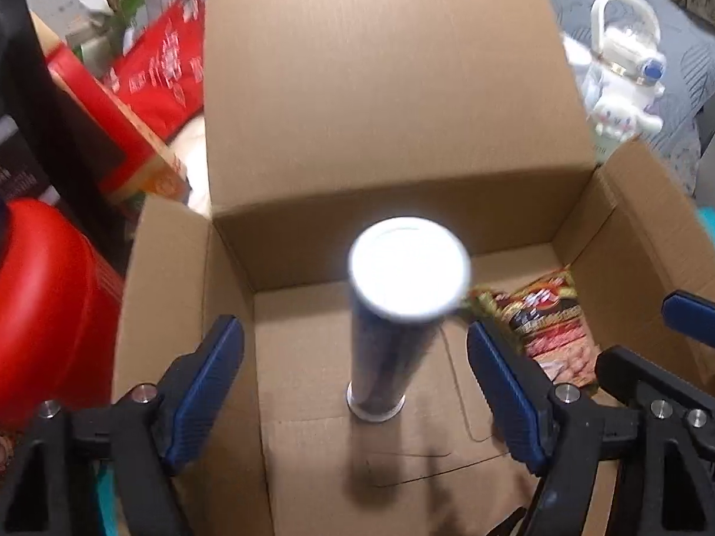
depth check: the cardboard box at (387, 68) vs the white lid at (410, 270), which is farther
cardboard box
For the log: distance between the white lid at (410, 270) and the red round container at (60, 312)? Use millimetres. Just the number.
117
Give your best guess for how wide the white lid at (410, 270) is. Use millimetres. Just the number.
28
